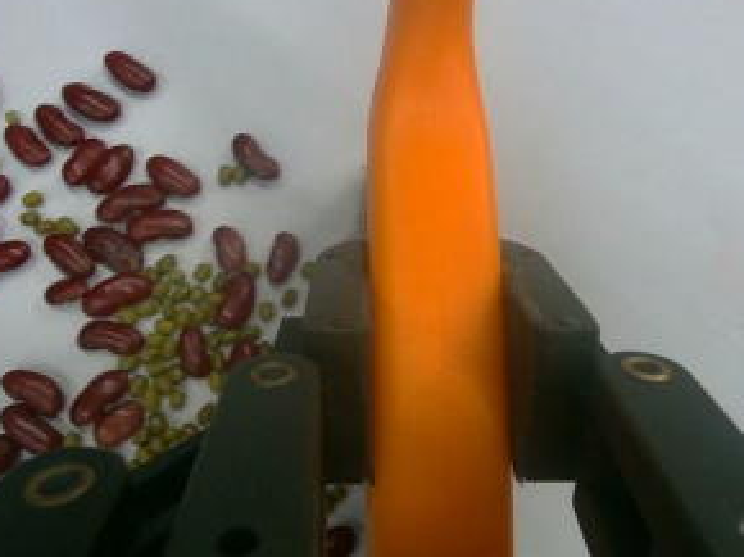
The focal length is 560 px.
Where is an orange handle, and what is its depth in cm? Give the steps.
Pixel: (442, 483)
Opposite edges: (373, 292), (498, 292)
Size in pixels = 498 - 373 = 125 px
Actual size: about 2.0 cm
Depth = focal length * actual size / size in pixels = 560 * 2.0 / 125 = 9.0 cm
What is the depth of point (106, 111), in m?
0.156
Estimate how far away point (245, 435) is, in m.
0.062
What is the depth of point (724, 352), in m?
0.177
